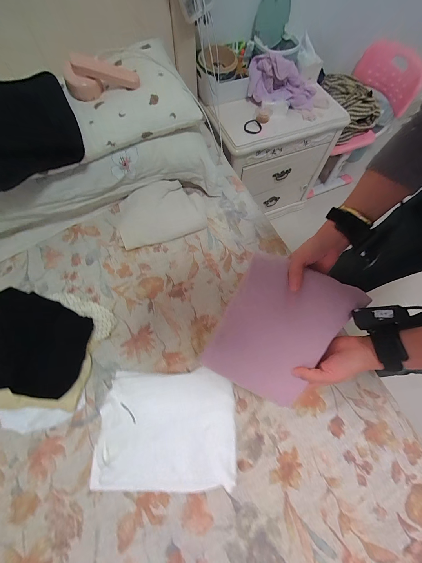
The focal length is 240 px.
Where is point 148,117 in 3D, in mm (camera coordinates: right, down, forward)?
(-150, -394, 569)

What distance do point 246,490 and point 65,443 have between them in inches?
14.71

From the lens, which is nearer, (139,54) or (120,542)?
(120,542)

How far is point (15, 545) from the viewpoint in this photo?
1.382 ft

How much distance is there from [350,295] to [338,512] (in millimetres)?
414

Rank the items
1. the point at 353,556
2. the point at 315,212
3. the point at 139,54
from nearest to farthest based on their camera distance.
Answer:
the point at 353,556 < the point at 139,54 < the point at 315,212

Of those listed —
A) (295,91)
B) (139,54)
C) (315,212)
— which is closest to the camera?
(139,54)

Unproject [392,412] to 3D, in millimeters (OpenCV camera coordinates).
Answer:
(393, 283, 510)

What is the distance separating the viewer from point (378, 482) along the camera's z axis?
464 millimetres

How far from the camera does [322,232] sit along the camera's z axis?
408 mm

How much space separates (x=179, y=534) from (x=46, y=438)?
1.042ft

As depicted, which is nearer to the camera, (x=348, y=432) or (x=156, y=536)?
(x=156, y=536)

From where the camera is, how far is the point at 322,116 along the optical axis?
2.977 ft

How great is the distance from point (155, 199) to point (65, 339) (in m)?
0.438

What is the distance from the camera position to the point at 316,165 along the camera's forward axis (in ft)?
3.659

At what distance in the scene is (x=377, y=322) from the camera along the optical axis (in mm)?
369

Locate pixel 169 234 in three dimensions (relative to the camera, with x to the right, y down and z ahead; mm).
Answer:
(-119, -133, 678)

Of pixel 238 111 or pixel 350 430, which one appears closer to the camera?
pixel 350 430

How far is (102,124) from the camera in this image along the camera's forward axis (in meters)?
0.546

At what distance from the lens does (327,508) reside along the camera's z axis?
1.465 ft

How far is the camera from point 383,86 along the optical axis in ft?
3.824

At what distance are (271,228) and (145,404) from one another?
0.564 m

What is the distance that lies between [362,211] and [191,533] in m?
0.637
